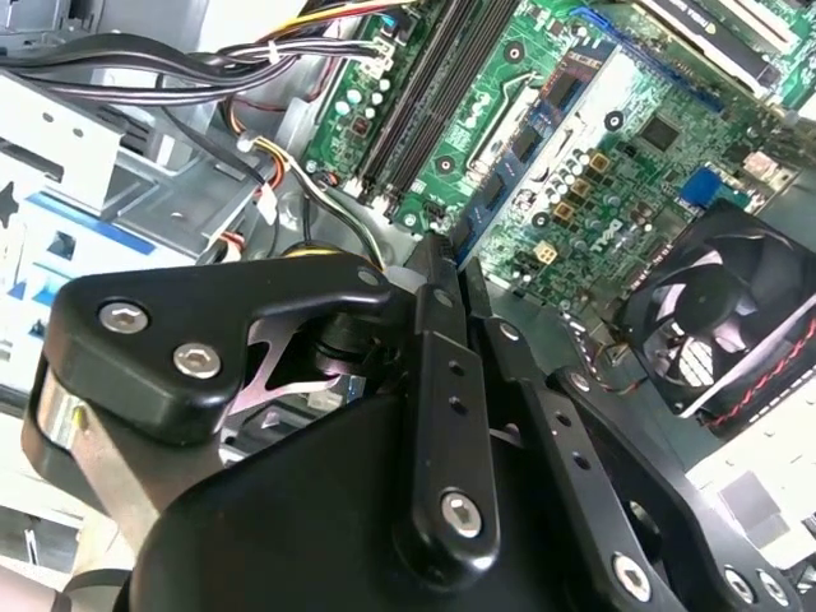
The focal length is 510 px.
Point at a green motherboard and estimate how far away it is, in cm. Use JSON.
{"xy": [584, 143], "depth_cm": 31.3}
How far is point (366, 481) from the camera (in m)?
0.07
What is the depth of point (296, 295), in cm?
9.9
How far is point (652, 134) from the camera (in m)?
0.31
